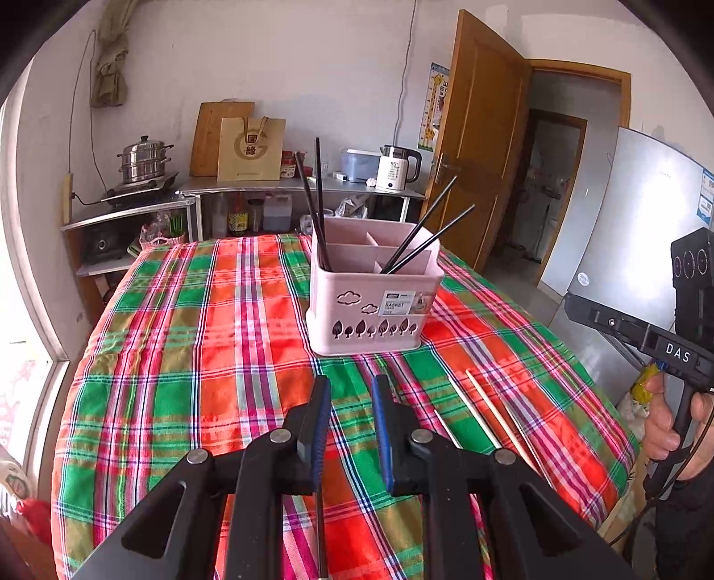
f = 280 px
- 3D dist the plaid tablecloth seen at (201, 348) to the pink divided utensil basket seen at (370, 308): 0.207 meters
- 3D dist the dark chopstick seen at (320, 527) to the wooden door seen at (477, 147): 1.759 meters
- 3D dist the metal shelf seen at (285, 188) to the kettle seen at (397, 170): 0.541 meters
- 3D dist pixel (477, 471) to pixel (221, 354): 0.295 meters
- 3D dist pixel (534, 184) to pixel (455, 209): 2.520 meters
